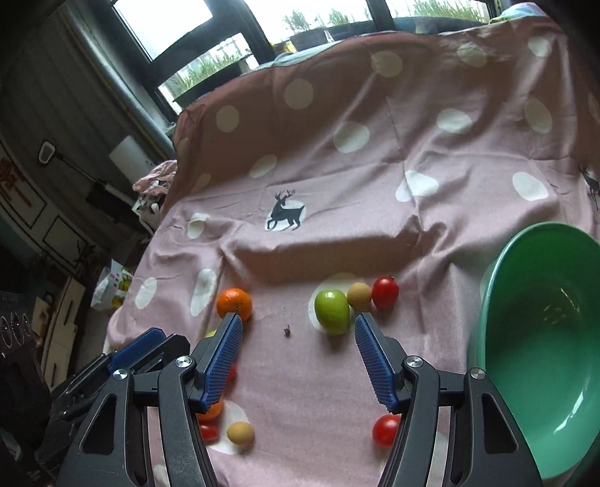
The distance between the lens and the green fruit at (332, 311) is 0.208 m.
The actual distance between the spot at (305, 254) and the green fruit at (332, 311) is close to 0.080 m.
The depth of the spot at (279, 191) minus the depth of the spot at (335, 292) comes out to 0.169 m.
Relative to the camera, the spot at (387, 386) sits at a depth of 0.069 m.
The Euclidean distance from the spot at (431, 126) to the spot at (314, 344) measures 0.387 m.
